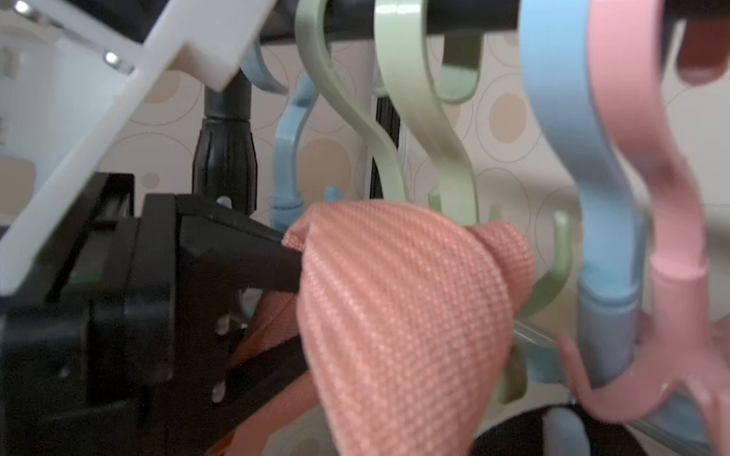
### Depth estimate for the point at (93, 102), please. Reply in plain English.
Measured from the camera, the point at (93, 102) is 11 centimeters away.

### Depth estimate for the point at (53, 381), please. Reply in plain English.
Measured from the camera, the point at (53, 381) is 9 centimeters away.

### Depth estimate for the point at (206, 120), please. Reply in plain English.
Measured from the camera, the point at (206, 120) is 23 centimeters away.

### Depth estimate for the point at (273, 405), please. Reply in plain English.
Measured from the camera, the point at (273, 405) is 16 centimeters away.

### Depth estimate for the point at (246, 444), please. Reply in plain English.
Measured from the camera, the point at (246, 444) is 16 centimeters away.

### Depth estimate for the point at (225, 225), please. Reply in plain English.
Measured from the camera, the point at (225, 225) is 14 centimeters away.

